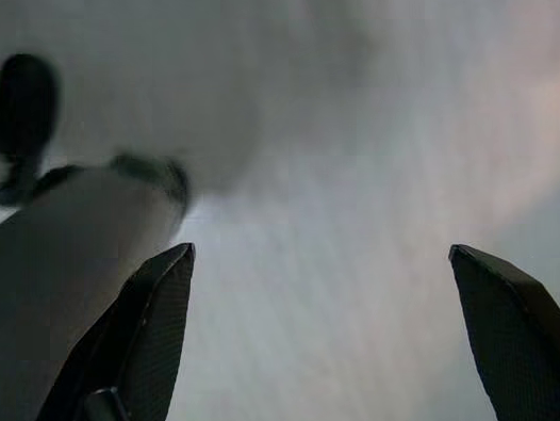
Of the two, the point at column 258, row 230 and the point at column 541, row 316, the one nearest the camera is the point at column 541, row 316.
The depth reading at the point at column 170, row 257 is 10.7 cm.
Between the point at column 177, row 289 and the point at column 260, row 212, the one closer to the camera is the point at column 177, row 289.
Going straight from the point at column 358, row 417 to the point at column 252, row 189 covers 40.0 cm.
